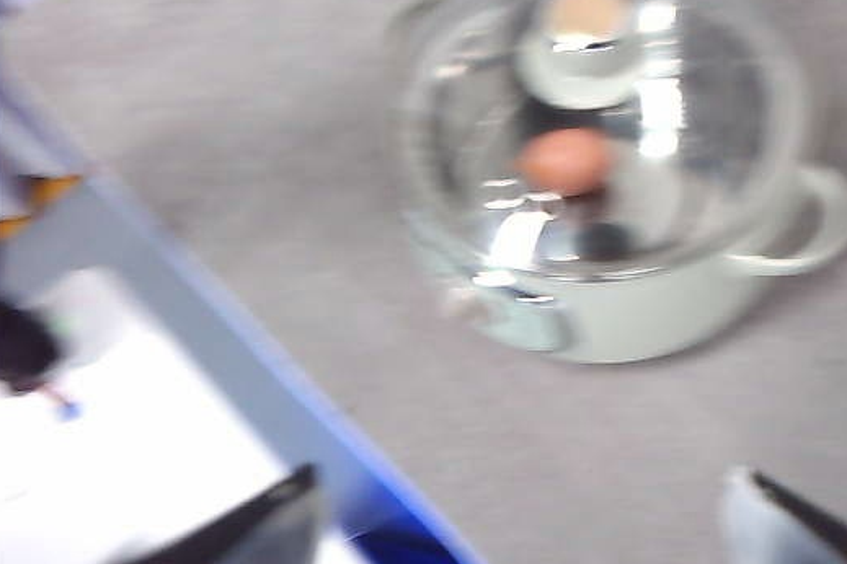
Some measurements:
Measured along the approach axis, the fingertips are short of the egg by 33.1cm.
Looking through the wrist camera, the vertical separation between the gripper's forward line and the egg is 1.3cm up.
To reach the egg, the hand has to go right.
